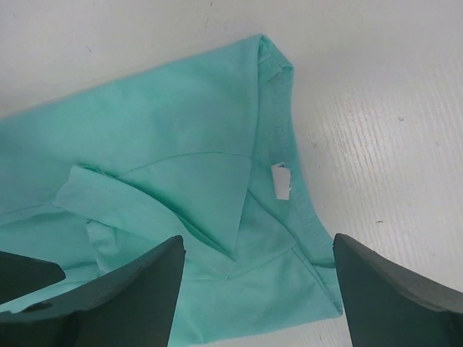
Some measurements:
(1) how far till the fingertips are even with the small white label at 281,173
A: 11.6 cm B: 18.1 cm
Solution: A
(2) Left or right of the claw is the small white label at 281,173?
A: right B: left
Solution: A
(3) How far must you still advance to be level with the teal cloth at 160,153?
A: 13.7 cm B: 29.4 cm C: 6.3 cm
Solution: A
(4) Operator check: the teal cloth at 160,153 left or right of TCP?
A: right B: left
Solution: B
